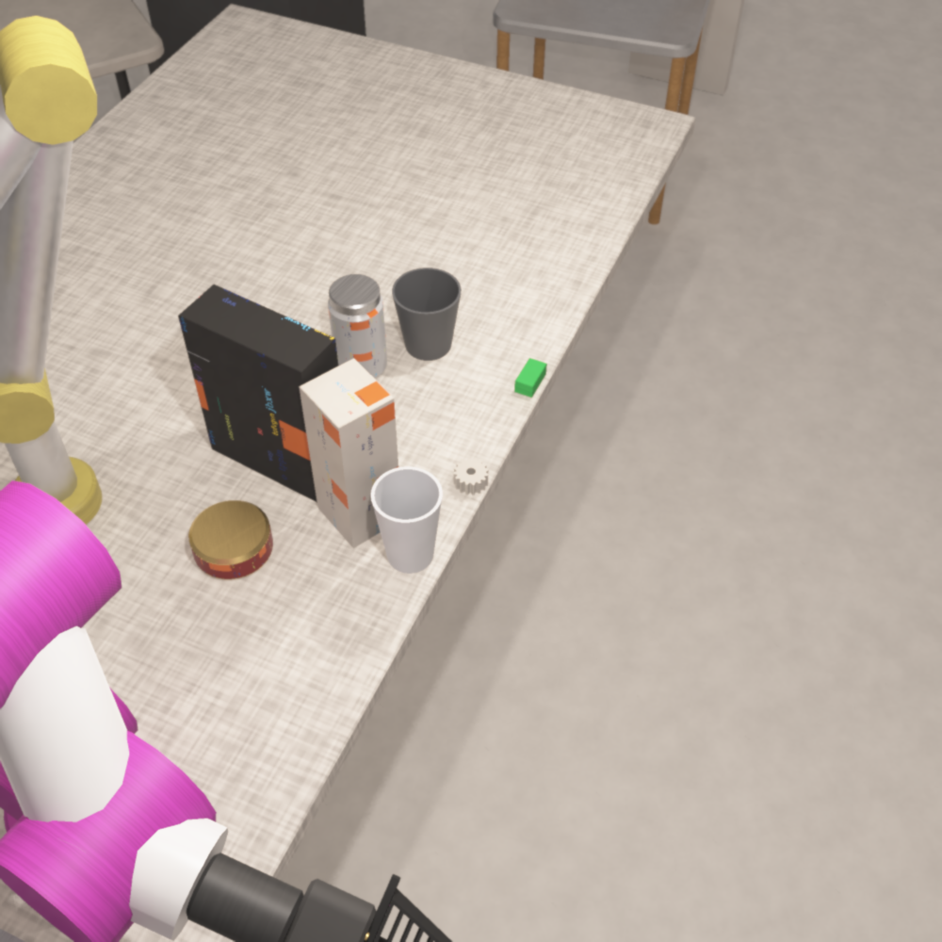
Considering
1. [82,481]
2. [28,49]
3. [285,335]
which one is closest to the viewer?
[28,49]

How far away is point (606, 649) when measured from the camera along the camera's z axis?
2.019m

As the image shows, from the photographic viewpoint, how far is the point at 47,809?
2.367ft

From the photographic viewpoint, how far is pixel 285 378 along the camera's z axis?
115.1 cm

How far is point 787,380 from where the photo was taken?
243.8 cm

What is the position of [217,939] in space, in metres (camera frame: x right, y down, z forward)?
(-0.215, 0.397, 0.989)

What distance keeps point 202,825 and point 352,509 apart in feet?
1.603

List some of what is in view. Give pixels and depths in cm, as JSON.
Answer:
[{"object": "box", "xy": [349, 446], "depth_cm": 113.1}, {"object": "gear", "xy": [471, 477], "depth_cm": 129.2}]

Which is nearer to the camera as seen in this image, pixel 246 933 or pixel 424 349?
pixel 246 933

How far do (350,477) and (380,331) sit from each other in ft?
0.853

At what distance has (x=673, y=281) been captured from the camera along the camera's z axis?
263.7 cm

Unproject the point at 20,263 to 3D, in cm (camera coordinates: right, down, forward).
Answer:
(-39.3, -18.1, 101.8)

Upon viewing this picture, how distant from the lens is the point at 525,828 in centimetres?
181.2

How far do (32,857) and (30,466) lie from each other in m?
0.574

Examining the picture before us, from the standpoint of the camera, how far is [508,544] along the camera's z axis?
7.097 feet

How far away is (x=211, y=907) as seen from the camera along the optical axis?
2.422ft

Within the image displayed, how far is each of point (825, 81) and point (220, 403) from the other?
247.2cm

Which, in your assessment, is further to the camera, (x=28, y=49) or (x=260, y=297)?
(x=260, y=297)
